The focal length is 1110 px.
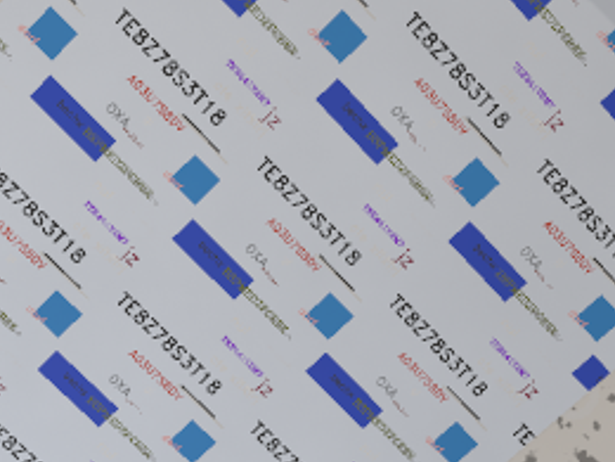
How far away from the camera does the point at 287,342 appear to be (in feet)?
1.13

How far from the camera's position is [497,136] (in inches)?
13.36

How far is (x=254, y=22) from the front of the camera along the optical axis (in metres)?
0.33

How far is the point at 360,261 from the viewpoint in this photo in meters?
0.34

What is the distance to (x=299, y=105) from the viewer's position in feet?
1.09

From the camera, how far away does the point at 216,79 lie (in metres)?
0.33

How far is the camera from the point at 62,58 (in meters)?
0.32
